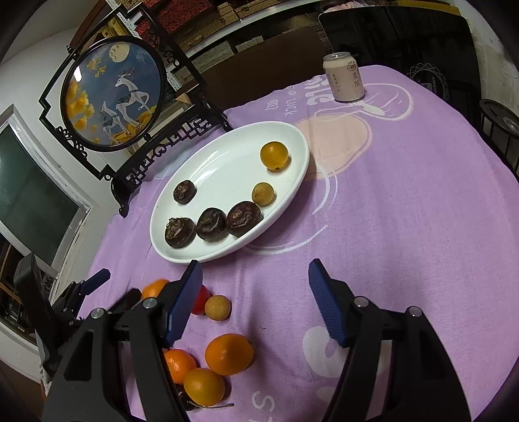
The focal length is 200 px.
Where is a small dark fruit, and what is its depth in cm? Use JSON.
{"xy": [244, 216], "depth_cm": 20.2}
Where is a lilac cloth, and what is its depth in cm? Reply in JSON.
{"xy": [406, 207], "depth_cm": 14.5}
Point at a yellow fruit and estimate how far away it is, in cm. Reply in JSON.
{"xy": [217, 305], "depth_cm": 16.5}
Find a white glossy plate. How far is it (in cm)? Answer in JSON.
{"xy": [224, 172], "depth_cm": 32.2}
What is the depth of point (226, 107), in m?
1.05
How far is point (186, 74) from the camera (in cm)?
94.3
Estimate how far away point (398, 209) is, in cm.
14.9
